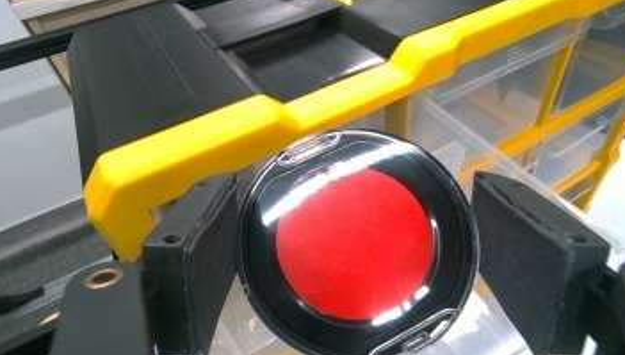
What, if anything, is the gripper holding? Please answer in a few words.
A round black case with a red centre

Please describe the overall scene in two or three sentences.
A black gripper holds a round, shiny black case with a red circular centre in the foreground. Behind it stands a black and yellow storage unit with clear plastic drawers. Bright reflections are visible on the glossy surface of the case.

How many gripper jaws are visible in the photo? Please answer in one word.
Two

Of the two, the round disc near (357, 247) and the surface at (357, 54), which one is farther back?
The surface at (357, 54)

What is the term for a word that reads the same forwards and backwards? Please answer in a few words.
A palindrome

The surface at (2, 202) farther than the surface at (116, 107) by, in millimeters?
Approximately 1180 millimetres

Tell me by how much the surface at (168, 150) is farther from the camera than the surface at (248, 273). (in millimeters)
Approximately 49 millimetres

